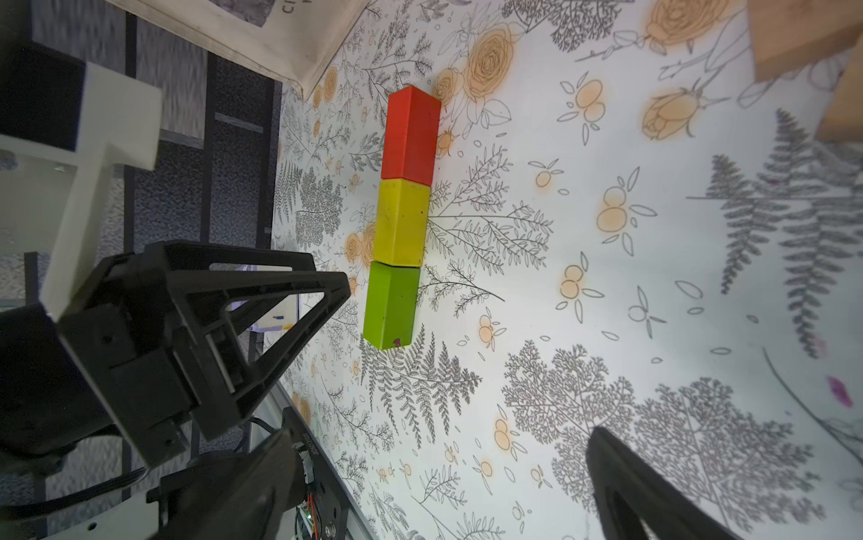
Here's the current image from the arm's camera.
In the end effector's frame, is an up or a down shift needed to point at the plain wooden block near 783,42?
Move up.

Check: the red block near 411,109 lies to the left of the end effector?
Yes.

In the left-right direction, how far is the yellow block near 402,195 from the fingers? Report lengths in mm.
Looks like 26mm left.

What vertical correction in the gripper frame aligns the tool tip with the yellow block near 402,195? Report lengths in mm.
Move the gripper 35mm up.

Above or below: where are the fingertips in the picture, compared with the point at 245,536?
The fingertips appear above the point at 245,536 in the picture.

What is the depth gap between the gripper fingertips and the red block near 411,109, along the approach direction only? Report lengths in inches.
Approximately 7.0in.

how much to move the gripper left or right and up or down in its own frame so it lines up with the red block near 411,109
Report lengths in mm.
It's 19mm left and 88mm up.

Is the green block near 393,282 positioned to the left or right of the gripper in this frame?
Hmm, left.

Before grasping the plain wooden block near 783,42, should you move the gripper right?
Yes.

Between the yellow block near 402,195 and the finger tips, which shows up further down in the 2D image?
In the 2D image, the finger tips appear further down.

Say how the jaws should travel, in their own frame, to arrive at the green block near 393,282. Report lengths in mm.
Go 33mm left, 22mm down and 140mm forward.

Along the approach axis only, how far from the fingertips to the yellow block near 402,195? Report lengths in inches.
6.2in.

